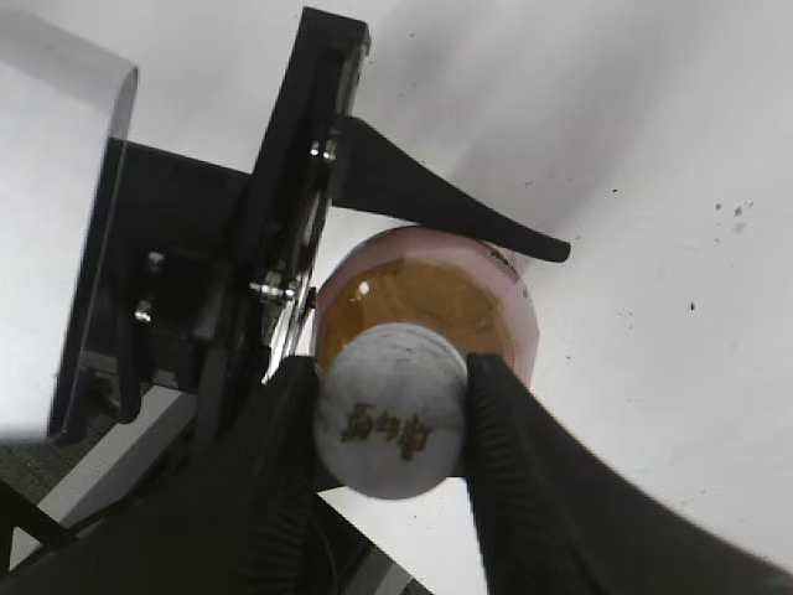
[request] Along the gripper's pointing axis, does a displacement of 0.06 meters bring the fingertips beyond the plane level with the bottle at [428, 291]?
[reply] yes
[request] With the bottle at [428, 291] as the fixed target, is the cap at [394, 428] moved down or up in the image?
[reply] up
